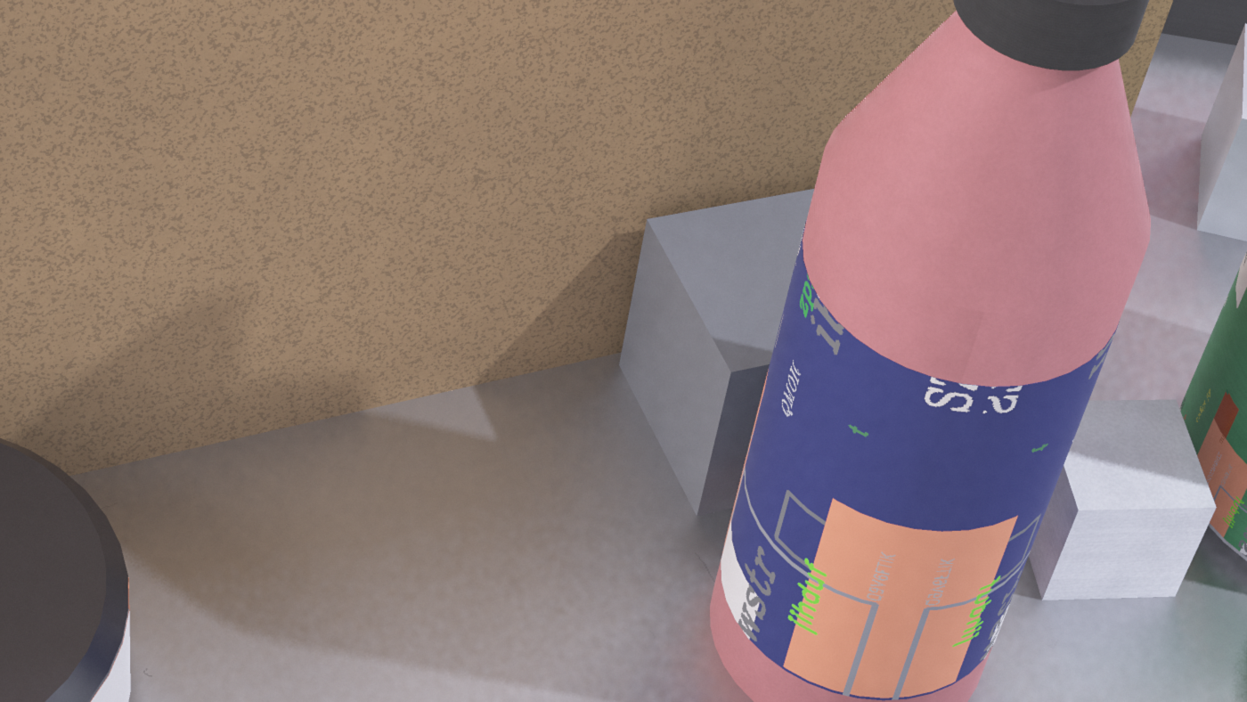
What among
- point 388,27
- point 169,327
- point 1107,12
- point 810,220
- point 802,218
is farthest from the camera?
point 802,218

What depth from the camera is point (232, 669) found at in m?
0.500

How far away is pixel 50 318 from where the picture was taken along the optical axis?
49.2 cm

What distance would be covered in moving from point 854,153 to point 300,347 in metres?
0.147

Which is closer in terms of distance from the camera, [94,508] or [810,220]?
[810,220]

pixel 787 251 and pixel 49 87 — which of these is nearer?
pixel 49 87

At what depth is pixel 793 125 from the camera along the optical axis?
539 mm

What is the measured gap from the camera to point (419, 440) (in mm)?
546

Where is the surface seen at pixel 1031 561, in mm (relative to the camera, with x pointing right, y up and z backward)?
(86, -45, -544)

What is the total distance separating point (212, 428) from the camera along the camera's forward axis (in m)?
0.534

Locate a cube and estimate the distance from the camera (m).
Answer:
(1123, 506), 0.519 m

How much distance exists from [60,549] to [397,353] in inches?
3.81

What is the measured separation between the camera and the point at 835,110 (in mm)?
541

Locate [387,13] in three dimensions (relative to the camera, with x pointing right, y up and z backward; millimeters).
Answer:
(-43, 62, -470)

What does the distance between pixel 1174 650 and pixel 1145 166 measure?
0.152 meters

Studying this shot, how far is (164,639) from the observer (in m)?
0.502

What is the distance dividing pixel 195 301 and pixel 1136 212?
0.187 m

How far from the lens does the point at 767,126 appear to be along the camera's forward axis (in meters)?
0.536
